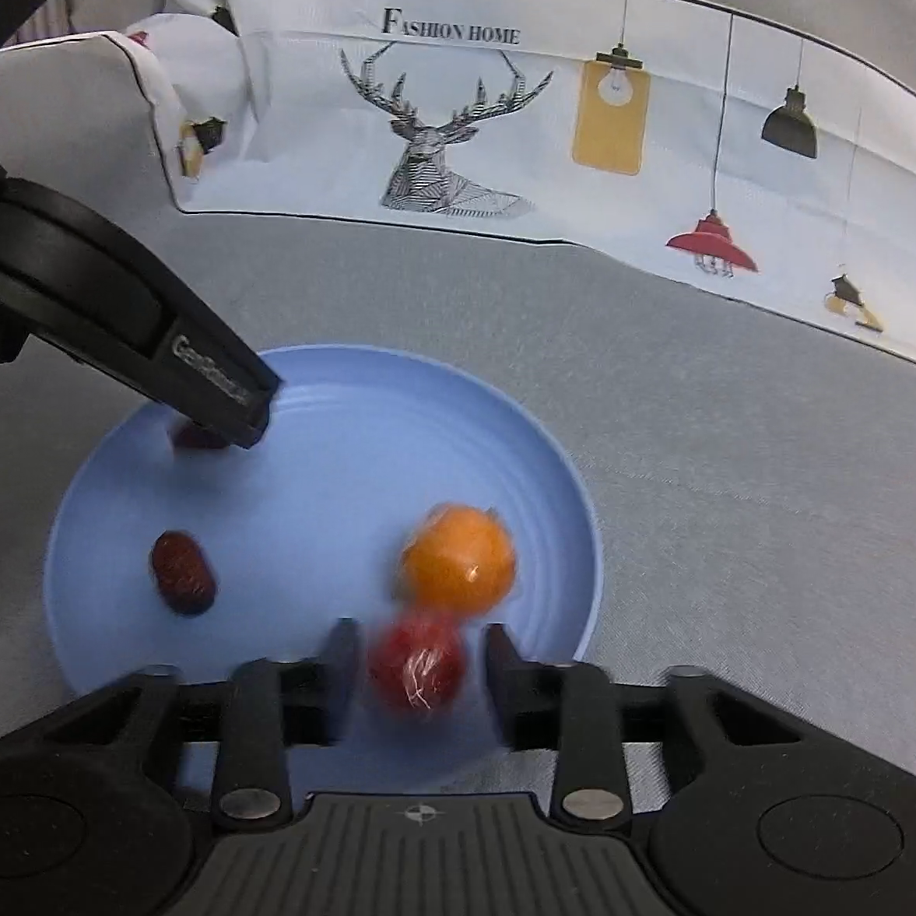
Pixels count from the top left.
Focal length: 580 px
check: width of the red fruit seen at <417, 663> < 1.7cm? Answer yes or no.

No.

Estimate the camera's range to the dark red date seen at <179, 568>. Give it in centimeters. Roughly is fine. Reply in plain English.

I'd say 19cm.

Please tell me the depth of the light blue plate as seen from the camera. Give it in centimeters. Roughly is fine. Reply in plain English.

22cm from the camera.

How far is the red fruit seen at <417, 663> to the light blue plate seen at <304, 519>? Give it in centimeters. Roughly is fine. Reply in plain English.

Straight line: 8cm.

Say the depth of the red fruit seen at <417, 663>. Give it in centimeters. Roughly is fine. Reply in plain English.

It's about 17cm away.

